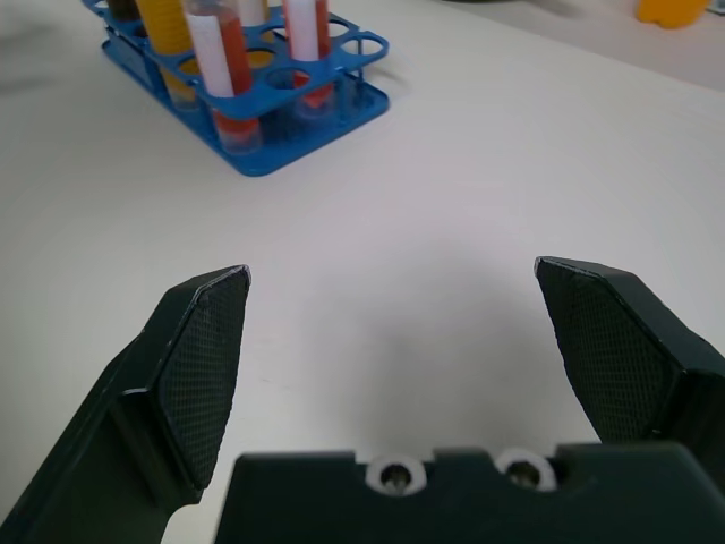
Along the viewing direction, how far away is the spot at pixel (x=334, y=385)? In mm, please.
186

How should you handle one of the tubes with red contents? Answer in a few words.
Grip gently, lift straight up, keep upright.

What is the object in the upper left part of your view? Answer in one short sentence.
It is a blue rack holding several tubes.

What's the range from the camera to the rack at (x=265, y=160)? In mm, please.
281

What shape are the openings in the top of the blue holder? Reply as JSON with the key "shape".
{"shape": "round"}

